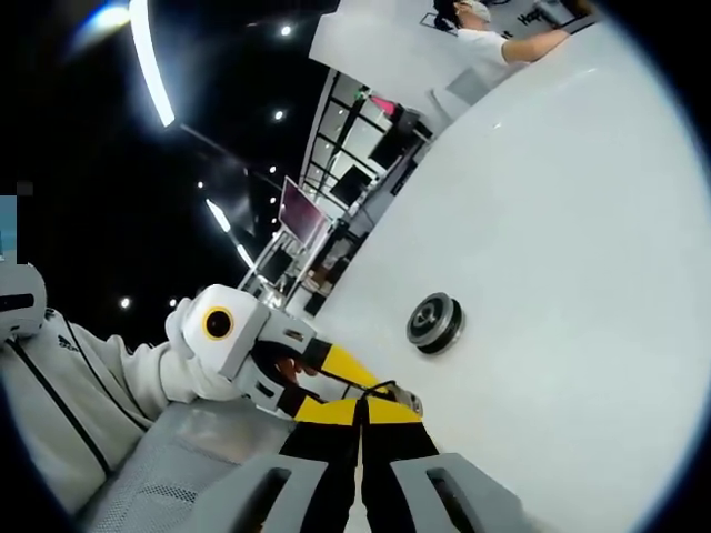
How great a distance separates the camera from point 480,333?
0.128 m

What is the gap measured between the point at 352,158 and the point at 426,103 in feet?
7.209

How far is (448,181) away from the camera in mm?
374

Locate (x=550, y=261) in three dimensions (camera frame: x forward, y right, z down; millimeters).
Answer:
(104, 113, -12)

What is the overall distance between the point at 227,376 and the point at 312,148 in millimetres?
4378

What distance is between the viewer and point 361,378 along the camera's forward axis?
0.459 feet

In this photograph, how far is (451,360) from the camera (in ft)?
0.445

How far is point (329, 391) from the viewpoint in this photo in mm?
260

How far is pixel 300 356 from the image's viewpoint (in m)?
0.169

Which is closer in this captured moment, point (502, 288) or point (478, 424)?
point (478, 424)

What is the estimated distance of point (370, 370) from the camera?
0.214m

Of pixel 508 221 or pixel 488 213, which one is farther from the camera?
pixel 488 213

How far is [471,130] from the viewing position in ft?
1.503

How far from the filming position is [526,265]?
0.401ft

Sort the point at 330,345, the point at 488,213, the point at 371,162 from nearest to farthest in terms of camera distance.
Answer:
the point at 330,345
the point at 488,213
the point at 371,162

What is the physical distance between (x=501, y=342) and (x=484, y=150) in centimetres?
34.0

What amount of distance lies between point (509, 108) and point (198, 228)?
371.8 cm

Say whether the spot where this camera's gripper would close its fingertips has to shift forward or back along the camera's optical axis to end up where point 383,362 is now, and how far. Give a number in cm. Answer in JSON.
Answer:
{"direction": "forward", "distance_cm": 7.9}

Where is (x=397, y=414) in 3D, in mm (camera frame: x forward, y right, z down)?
(81, 15, 52)

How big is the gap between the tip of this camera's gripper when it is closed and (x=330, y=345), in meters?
0.045

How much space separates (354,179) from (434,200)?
2.385 m

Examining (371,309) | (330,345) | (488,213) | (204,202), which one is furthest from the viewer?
(204,202)

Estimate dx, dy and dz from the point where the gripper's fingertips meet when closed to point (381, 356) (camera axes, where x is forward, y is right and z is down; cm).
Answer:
(8.8, 1.8, 0.8)

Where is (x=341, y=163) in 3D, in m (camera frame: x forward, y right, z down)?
(3.892, -0.306, -2.163)

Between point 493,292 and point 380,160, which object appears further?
point 380,160

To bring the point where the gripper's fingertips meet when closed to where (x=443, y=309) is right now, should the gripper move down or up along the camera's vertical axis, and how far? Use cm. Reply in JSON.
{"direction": "up", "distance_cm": 4.4}

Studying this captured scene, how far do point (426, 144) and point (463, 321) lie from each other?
240.2cm
